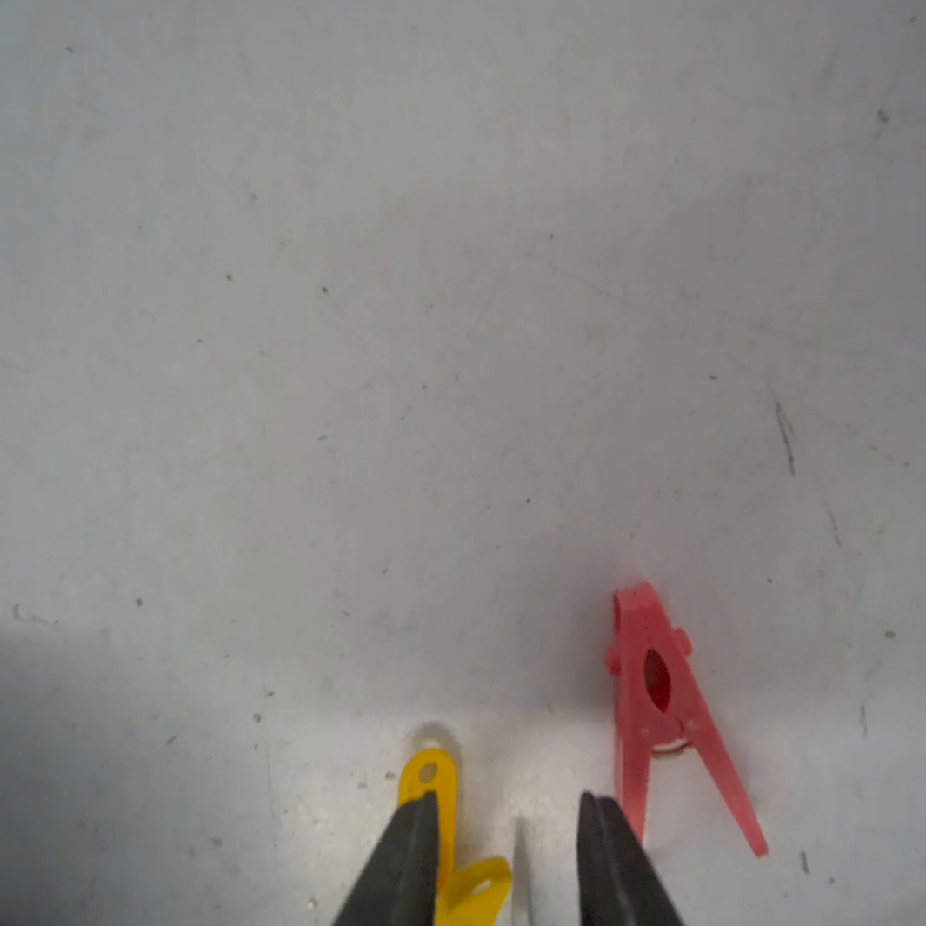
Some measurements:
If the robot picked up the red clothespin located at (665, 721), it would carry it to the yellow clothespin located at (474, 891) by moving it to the left in the frame.
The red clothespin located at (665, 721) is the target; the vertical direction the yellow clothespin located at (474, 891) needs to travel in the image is up.
